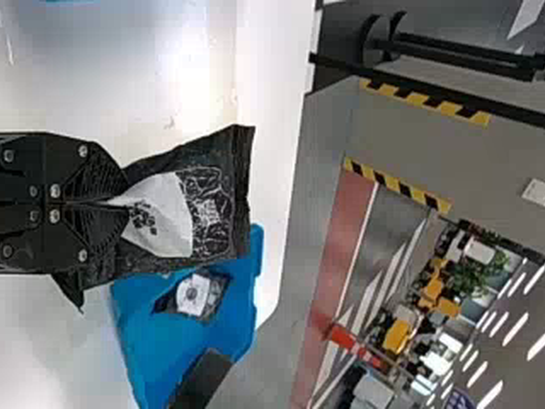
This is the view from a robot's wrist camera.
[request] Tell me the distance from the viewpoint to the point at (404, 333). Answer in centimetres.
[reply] 785.6 cm
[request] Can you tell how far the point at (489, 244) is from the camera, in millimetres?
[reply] 9007 mm
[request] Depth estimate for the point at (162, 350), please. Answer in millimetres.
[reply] 583 mm
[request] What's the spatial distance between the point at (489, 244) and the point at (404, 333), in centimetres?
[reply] 313.5 cm
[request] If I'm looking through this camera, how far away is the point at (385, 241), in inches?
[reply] 201.9 in
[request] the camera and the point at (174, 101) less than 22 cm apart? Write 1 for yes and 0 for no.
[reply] 0
